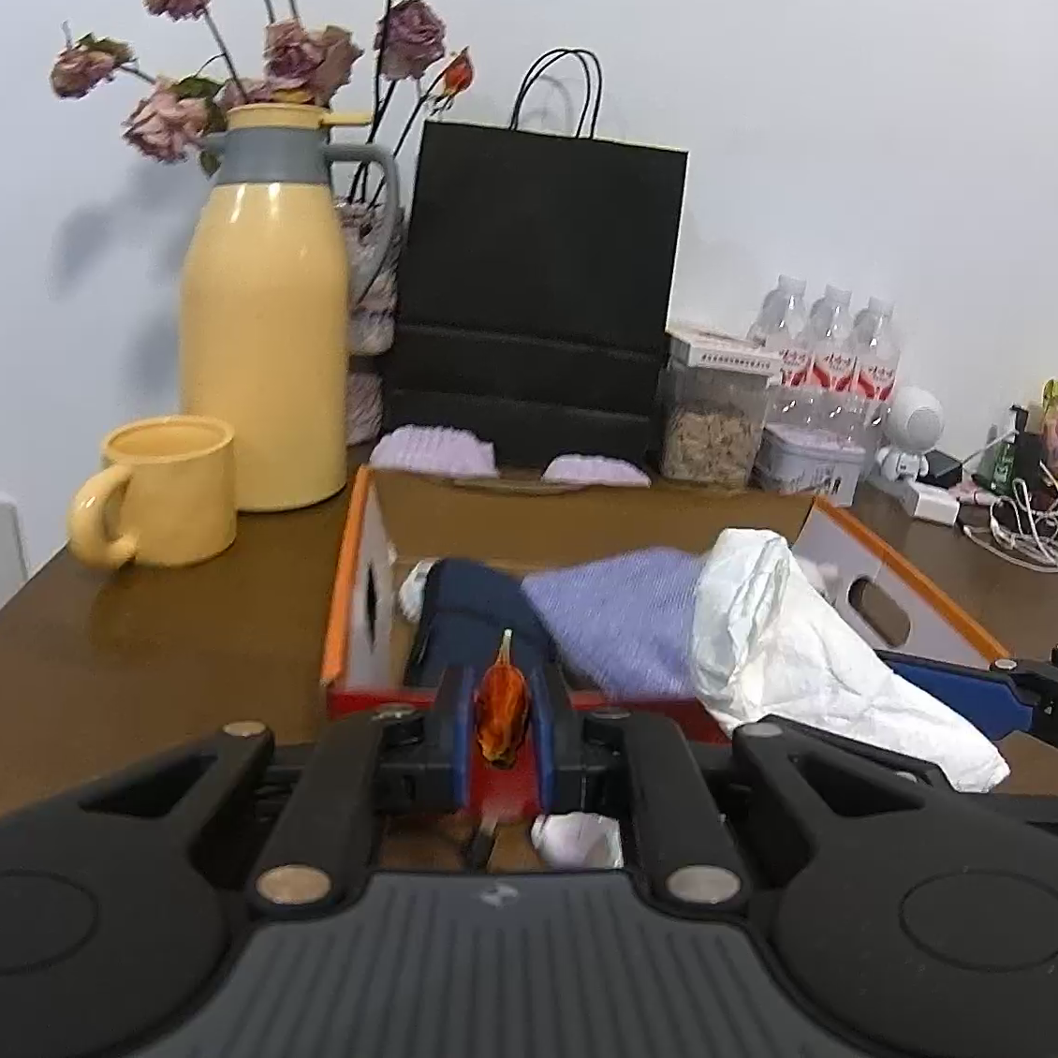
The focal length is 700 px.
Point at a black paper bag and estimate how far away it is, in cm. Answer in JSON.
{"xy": [543, 280], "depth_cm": 62.4}
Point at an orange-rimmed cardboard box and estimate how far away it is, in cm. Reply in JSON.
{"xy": [350, 590], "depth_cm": 29.9}
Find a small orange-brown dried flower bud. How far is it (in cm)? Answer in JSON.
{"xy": [502, 709], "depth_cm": 14.0}
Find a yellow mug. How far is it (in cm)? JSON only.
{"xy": [162, 491], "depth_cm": 40.8}
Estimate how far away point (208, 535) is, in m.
0.44
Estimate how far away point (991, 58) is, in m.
0.59
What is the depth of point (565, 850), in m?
0.25
